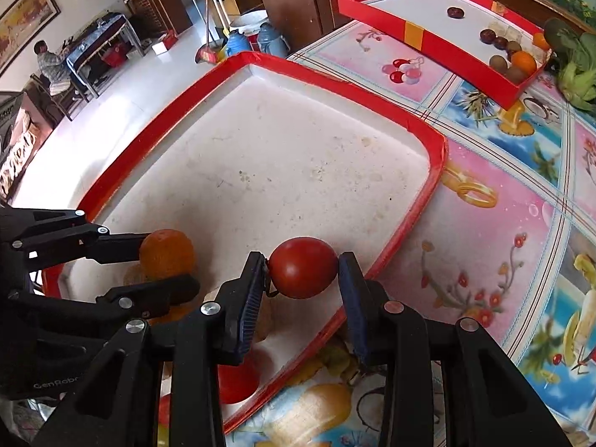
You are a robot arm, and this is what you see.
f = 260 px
**If the image were rotated by 180 degrees, would the orange near 165,253 lie to the right or left of the red tomato-like fruit near 303,264?
[A] left
[B] right**
B

**Splitting the picture with one vertical line so the orange near 165,253 and the red tomato-like fruit near 303,264 land on different sides, which side gets the red tomato-like fruit near 303,264: left or right?
[A] left
[B] right**
B

